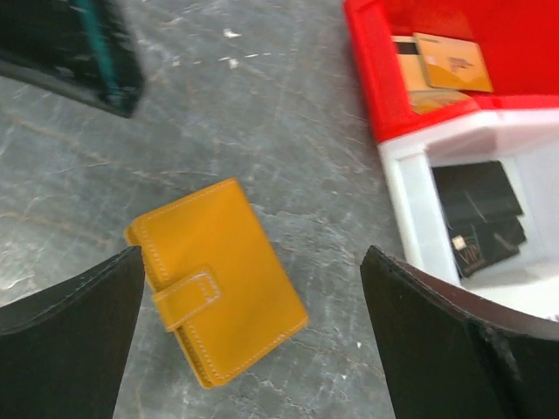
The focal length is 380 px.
Q1. Would the small orange-tan folding wallet at x=229, y=305 make it through a 6 cm-wide passage? (yes/no)
A1. No.

Q2. Of the two, the small orange-tan folding wallet at x=229, y=305 and the white plastic bin at x=558, y=147, which one is farther back? Use a full sentence.
A2. Looking at the small orange-tan folding wallet at x=229, y=305 and the white plastic bin at x=558, y=147, the one further back is the white plastic bin.

